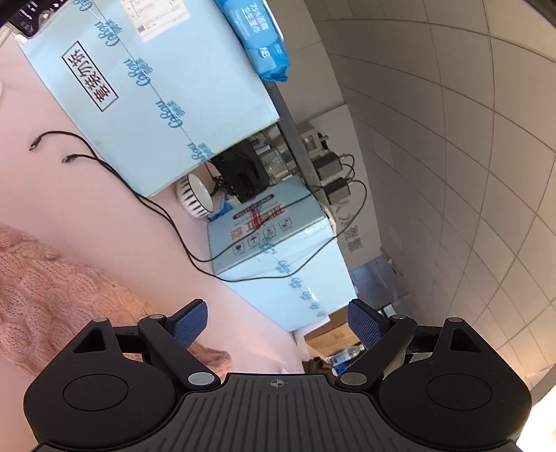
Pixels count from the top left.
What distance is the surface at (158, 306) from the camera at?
32.5 centimeters
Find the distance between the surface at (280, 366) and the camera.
64.0 centimeters
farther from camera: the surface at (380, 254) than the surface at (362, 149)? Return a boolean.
True
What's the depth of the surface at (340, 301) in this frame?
81.9 centimeters
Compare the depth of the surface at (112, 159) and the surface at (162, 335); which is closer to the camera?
The surface at (162, 335)
